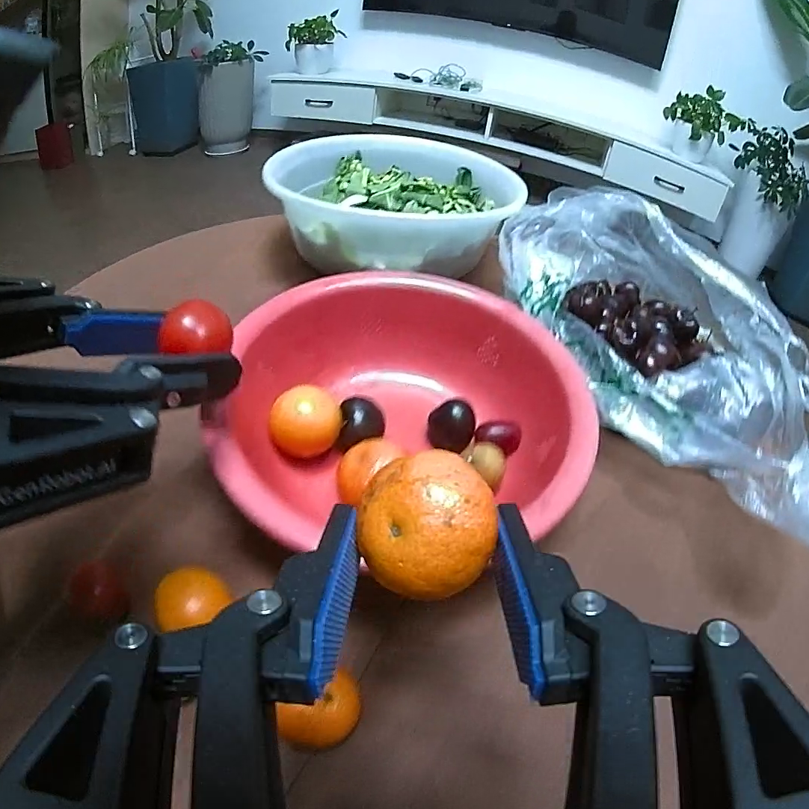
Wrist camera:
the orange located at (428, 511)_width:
3.4 cm.
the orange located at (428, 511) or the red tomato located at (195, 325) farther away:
The red tomato.
